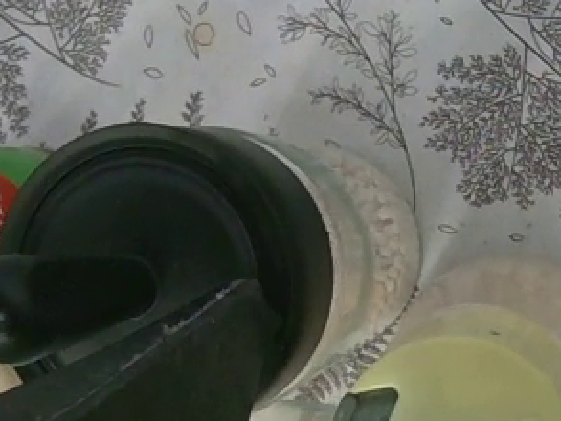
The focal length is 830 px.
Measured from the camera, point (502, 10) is 25 centimetres away.
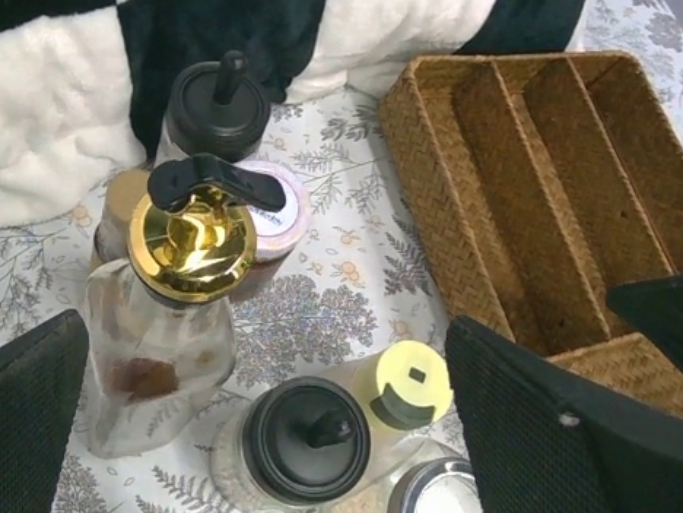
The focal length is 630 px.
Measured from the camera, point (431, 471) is 33 centimetres away.
